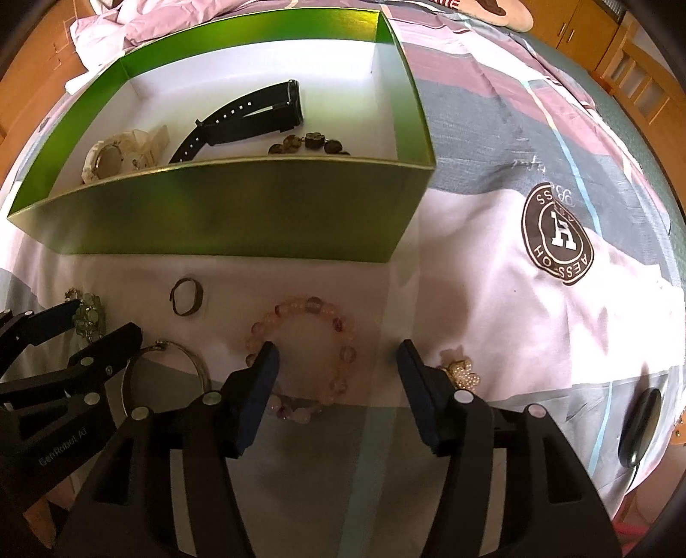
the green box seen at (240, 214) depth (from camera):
9.3 cm
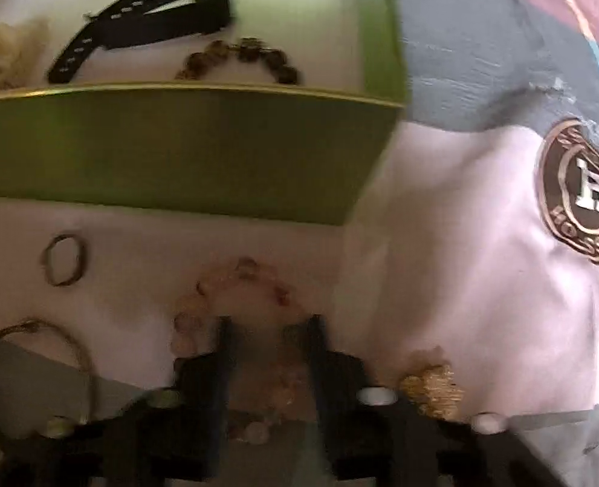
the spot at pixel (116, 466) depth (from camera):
5.5 cm
